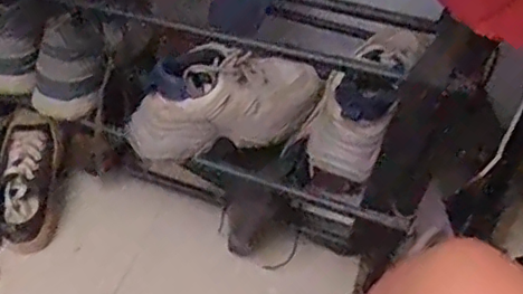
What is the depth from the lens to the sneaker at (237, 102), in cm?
82.9
